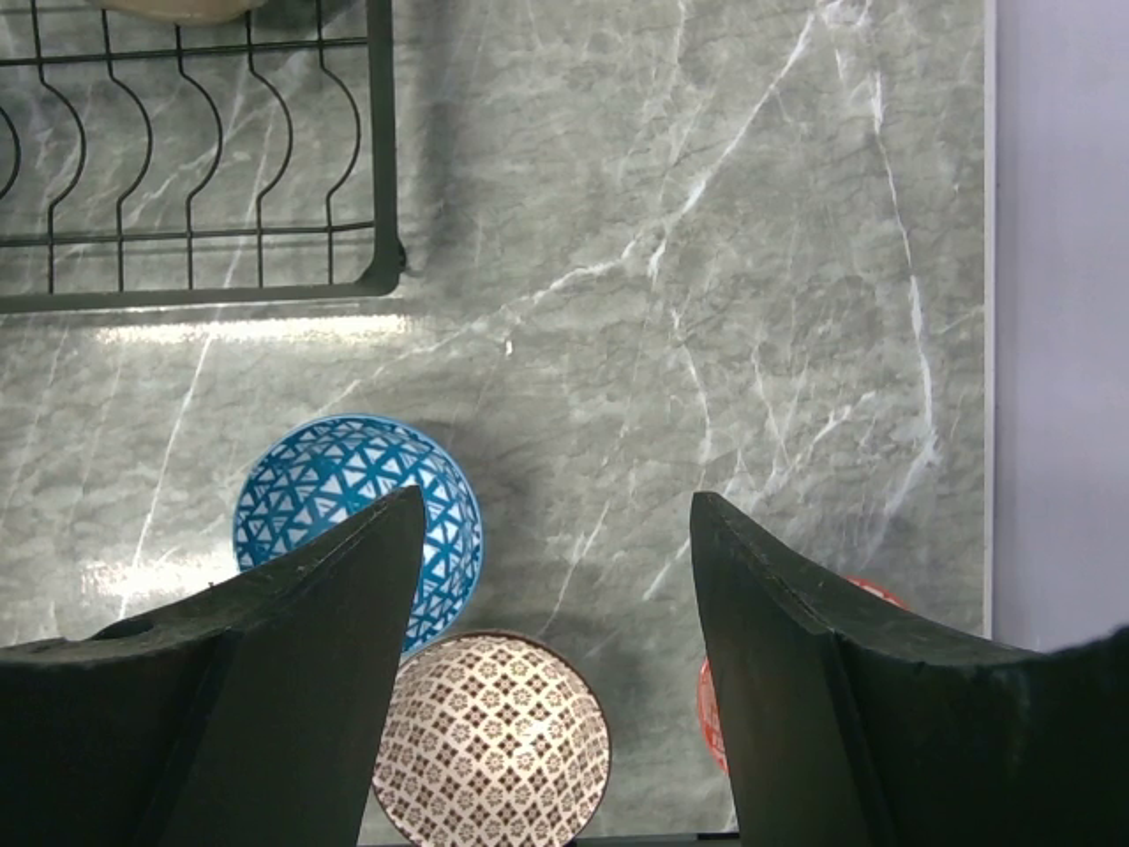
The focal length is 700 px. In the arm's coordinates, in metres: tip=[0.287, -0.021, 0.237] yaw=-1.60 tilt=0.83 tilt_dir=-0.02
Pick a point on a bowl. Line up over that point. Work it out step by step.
Bowl: at (339, 463)
Going straight down, the gripper lands at: (577, 434)
Offset right in the picture ≈ -0.122 m
Offset up in the picture ≈ -0.014 m
Picture right, in the arm's axes = (cos(yaw), sin(yaw)) = (cos(-1.60), sin(-1.60)) = (-0.029, -1.000)
Picture up, in the arm's axes = (-sin(yaw), cos(yaw)) = (1.000, -0.029)
Move = offset right * picture right + offset up * picture up = -0.122 * (-0.029, -1.000) + (-0.014) * (1.000, -0.029) = (-0.010, 0.122) m
Goal = tip + move = (0.287, -0.021) + (-0.010, 0.122) = (0.277, 0.101) m
Distance to move = sqrt((-0.010)^2 + 0.122^2) = 0.122 m
Lined up to begin with (within 0.02 m)? 0.122 >= 0.02, so no
